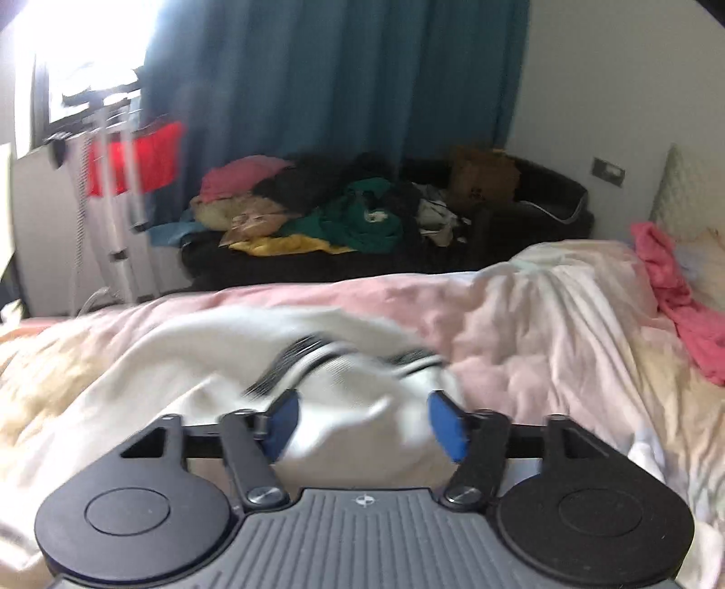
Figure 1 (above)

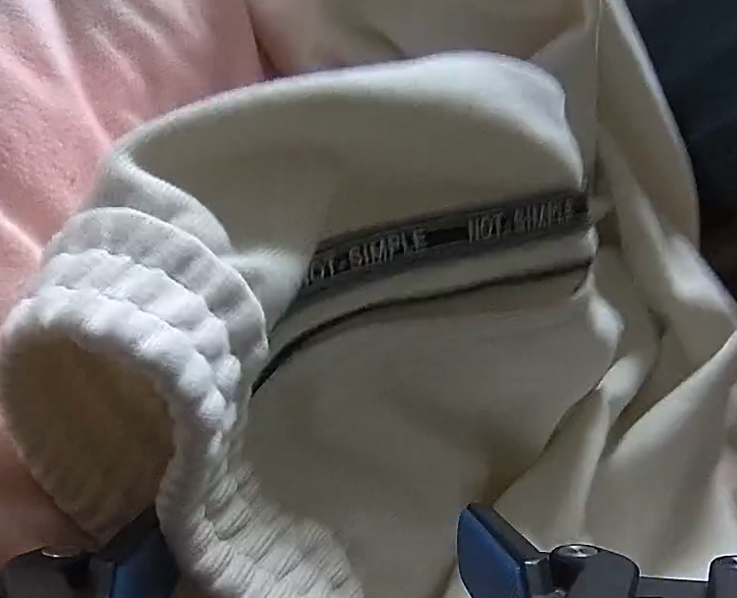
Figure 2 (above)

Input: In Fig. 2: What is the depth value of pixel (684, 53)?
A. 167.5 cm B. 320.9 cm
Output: A.
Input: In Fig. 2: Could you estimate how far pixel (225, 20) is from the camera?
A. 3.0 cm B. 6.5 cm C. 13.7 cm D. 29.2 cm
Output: D.
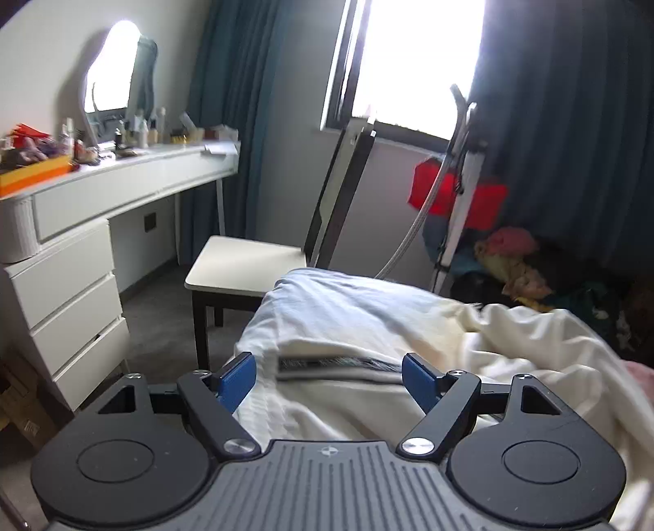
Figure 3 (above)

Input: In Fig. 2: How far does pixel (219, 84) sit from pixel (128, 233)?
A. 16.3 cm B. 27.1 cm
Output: A.
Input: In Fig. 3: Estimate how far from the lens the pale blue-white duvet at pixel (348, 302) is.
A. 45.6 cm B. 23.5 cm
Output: A.
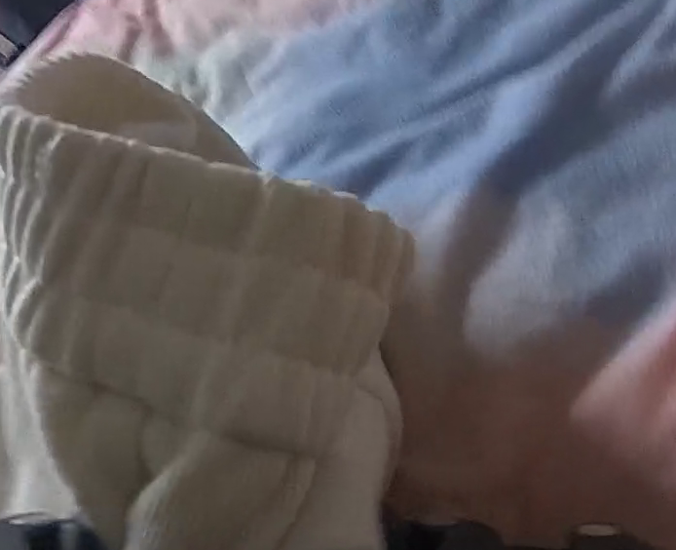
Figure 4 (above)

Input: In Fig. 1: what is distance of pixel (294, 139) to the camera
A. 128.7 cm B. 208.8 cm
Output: A.
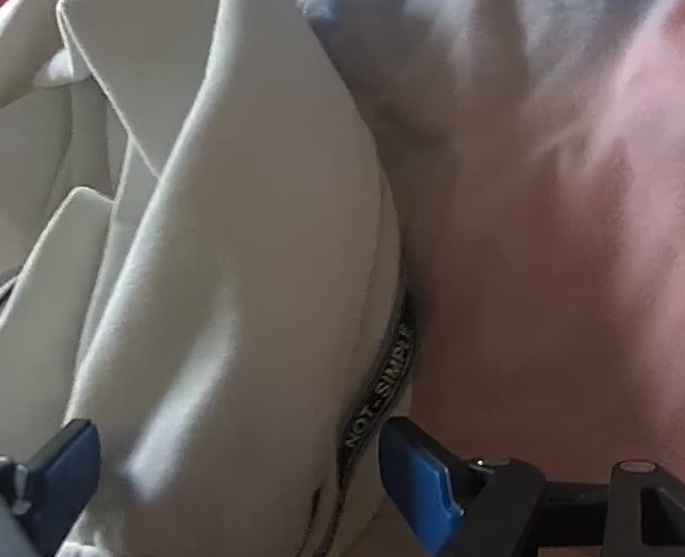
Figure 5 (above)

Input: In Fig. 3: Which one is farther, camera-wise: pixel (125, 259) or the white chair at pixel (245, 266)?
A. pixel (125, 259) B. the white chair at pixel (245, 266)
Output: A.
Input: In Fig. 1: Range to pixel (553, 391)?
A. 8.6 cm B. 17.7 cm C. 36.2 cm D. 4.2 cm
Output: C.
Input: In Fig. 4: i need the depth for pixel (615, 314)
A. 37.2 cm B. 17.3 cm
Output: B.
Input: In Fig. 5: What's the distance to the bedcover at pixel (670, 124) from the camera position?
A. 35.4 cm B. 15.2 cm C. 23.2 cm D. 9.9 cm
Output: B.
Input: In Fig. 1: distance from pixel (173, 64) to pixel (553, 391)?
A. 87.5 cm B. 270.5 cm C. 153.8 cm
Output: C.
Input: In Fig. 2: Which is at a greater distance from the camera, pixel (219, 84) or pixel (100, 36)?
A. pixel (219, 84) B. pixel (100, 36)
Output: A.
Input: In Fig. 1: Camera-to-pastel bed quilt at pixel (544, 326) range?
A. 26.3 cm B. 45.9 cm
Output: B.
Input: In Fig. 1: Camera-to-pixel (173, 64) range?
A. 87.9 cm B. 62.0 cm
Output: A.
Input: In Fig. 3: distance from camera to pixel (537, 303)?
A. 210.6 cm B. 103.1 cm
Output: B.
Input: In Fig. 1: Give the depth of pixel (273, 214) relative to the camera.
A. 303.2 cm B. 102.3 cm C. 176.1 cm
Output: B.
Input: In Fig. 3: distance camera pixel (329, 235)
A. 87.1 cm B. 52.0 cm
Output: A.
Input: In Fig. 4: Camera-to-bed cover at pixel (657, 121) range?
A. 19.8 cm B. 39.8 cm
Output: A.
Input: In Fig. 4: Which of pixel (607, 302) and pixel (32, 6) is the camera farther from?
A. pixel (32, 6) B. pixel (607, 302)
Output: A.
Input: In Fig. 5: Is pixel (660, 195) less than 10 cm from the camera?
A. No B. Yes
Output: A.
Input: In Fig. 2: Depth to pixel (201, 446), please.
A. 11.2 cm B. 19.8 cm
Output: A.
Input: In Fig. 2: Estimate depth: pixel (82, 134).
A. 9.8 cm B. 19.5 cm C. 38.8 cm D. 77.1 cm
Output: B.
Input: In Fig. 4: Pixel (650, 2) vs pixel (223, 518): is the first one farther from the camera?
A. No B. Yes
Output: B.
